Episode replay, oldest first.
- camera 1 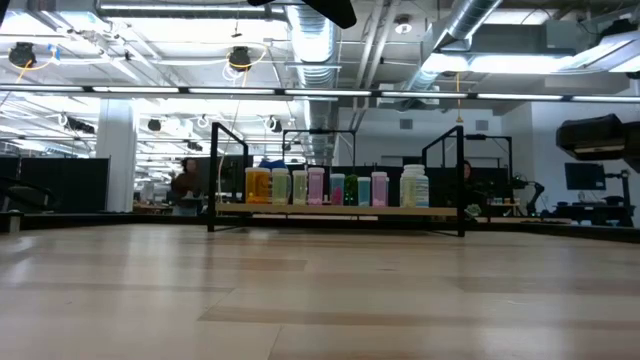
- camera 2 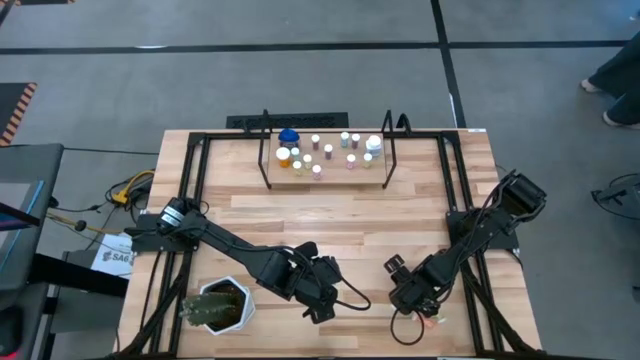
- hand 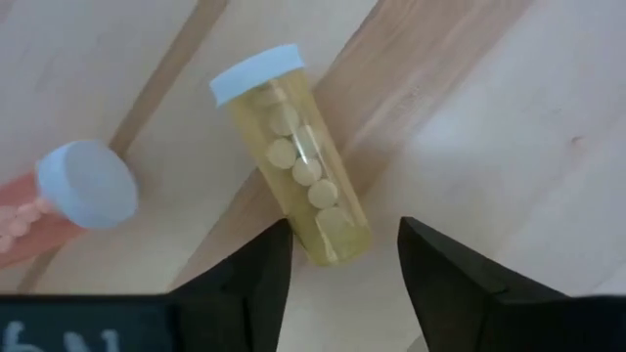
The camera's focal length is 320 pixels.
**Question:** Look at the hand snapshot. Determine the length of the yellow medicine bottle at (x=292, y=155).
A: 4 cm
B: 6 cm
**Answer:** B

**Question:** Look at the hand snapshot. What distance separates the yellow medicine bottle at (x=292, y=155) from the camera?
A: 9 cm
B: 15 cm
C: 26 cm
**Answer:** A

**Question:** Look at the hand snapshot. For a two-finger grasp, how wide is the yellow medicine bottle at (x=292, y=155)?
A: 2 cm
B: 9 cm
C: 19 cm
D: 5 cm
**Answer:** A

